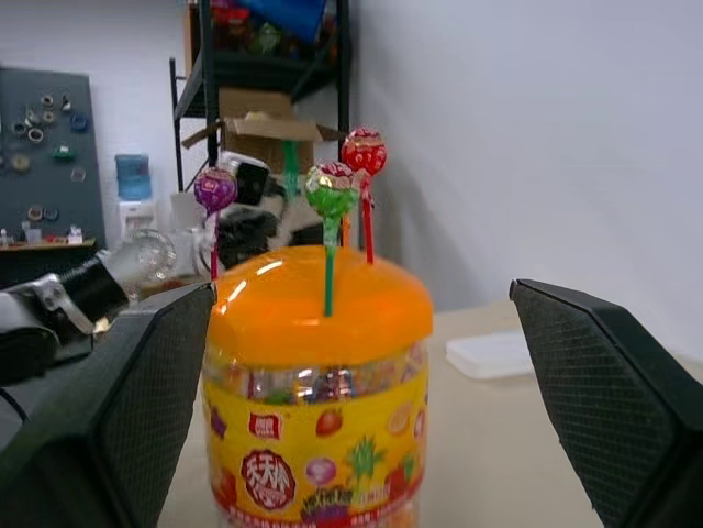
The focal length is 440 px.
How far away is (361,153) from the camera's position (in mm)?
210

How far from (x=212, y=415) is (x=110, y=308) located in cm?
26.2

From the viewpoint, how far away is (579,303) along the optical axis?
7.9 cm

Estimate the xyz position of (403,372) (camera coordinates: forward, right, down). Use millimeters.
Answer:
(222, 30, 56)

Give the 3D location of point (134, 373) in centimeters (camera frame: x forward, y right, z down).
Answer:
(6.3, -3.1, 1.6)

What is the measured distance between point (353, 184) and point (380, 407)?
0.359 ft

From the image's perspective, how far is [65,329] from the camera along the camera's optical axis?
0.399 m

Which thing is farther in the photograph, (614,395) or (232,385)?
(232,385)

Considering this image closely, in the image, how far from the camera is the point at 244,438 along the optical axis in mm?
207

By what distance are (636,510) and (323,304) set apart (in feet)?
0.490

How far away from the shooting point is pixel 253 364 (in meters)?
0.201

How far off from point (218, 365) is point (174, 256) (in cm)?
25.9

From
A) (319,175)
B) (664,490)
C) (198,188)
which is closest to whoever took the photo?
(664,490)

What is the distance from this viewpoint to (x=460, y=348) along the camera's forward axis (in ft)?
2.081

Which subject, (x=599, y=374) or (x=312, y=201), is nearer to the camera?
(x=599, y=374)

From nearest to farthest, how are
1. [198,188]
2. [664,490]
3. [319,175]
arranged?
[664,490]
[319,175]
[198,188]

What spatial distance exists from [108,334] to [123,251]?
41.3 cm

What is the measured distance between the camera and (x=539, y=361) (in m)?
0.091

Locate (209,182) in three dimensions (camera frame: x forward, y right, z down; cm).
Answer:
(27.8, -8.8, -5.2)

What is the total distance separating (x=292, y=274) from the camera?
21.7 cm

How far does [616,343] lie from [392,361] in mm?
154

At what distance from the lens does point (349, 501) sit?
211 mm

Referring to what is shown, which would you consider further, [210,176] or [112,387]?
[210,176]
